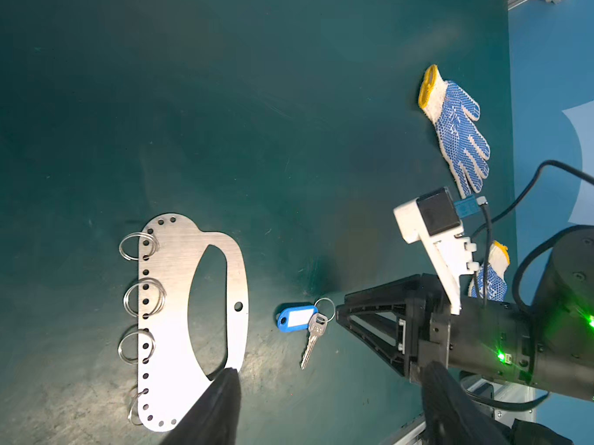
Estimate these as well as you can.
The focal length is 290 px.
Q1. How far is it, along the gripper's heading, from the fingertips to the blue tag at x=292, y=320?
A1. 15.3 cm more.

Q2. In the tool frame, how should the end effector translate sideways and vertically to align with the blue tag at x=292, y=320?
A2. Move 3.2 cm left and 12.9 cm down.

